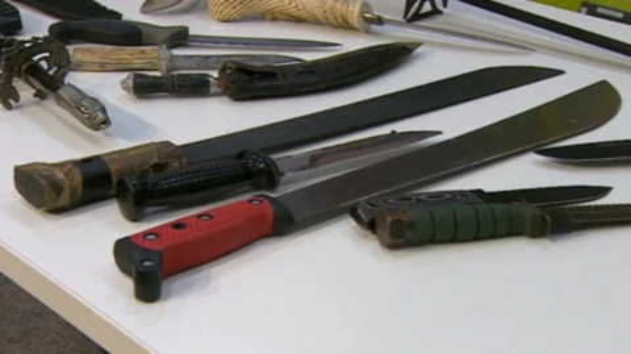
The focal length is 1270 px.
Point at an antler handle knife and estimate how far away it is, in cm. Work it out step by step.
Pixel: (162, 59)
Edges: (72, 59), (301, 59)
Size in the image = 301 − 72 = 229 px
True size ≈ 27.0 cm
Depth = focal length × true size ÷ size in the image = 1270 × 27.0 ÷ 229 = 149.7 cm
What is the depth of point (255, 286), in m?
1.114
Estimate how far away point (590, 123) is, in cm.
144.1
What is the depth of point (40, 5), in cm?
166.8
